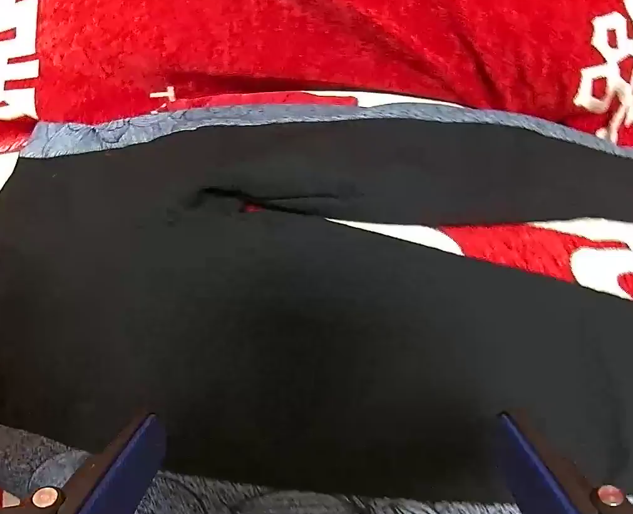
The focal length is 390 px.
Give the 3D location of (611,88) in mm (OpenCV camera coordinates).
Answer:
(308, -192, 293)

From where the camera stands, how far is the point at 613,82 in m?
0.289

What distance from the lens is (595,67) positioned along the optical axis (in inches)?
11.25

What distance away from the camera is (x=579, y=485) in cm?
6.0

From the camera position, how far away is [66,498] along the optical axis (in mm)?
59

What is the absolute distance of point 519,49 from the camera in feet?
0.981

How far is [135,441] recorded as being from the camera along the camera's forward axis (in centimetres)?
9.0

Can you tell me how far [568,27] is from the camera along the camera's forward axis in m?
0.271

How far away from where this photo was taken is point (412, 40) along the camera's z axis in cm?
30.8

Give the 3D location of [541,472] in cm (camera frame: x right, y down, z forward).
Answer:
(5.4, 5.0, 7.0)

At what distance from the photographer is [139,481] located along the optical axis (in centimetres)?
8.7
